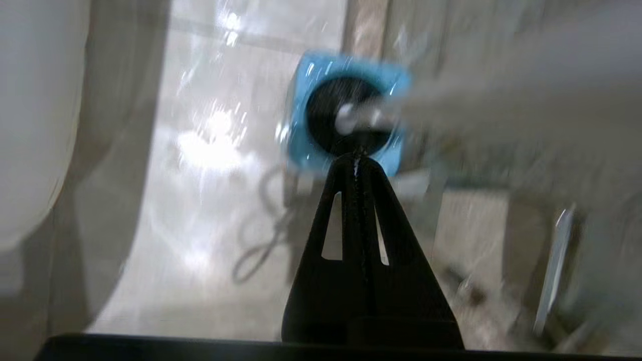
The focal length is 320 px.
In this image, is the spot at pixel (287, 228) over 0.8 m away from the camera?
No.

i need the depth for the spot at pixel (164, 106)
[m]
0.413 m.

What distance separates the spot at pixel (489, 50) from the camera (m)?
0.448 m.

